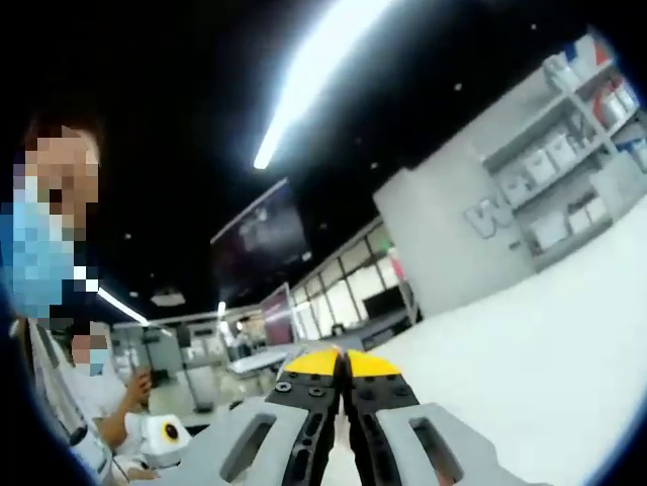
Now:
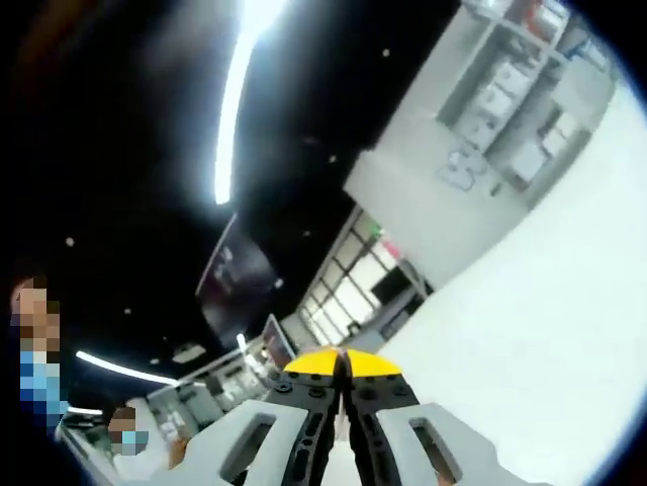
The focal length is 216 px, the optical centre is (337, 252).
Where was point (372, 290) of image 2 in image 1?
[364, 301]
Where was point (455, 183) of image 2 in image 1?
[477, 228]
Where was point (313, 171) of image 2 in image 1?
[351, 171]
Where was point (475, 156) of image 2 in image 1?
[505, 209]
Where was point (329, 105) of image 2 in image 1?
[388, 115]
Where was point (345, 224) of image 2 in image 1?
[361, 230]
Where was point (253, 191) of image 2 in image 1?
[289, 169]
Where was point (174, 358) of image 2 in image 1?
[153, 299]
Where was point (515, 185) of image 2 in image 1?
[531, 248]
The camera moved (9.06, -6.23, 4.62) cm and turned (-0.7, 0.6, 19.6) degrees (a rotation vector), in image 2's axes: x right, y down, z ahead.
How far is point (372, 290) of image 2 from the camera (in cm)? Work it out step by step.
Same point in image 1: (364, 301)
Lens distortion: small
Corrected for the turn = (364, 301) rotated by (0.7, -0.6, -19.6) degrees = (376, 287)
Parallax in x = 376 − 372 = 4 px, too small to triangulate
Depth ≈ 422.4 cm
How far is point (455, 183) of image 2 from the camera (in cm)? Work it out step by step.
Same point in image 1: (477, 228)
Lens distortion: too large to triangulate
Depth ≈ 224.7 cm
